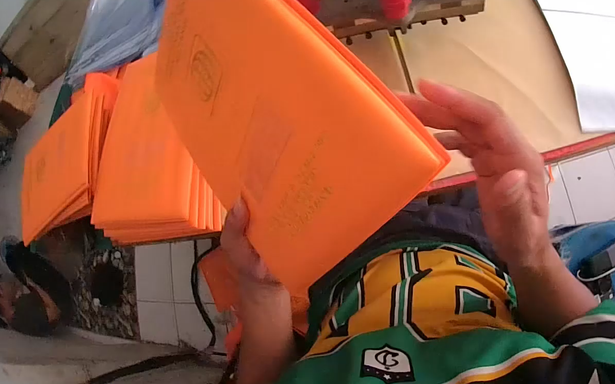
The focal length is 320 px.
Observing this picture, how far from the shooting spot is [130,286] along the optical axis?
1572 millimetres

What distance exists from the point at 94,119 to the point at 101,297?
1.570m

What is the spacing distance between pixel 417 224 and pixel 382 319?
20.6 centimetres

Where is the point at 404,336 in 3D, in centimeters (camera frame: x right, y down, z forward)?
(9.3, 15.3, 29.3)

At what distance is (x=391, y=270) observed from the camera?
1.286 ft

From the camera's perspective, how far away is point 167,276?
150.1 centimetres

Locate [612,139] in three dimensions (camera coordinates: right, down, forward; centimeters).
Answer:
(44.8, -6.4, 30.2)

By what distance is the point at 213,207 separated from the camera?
1.450ft

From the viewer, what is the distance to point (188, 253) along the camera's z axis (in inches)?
57.07

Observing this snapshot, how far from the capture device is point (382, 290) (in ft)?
1.203

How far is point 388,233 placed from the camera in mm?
513

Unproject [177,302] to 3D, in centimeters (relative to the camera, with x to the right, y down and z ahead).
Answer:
(-66.9, 56.2, 144.3)

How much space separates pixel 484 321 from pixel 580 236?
514 millimetres

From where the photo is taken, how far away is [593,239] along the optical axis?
50.7 centimetres

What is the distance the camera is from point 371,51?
44.6 centimetres
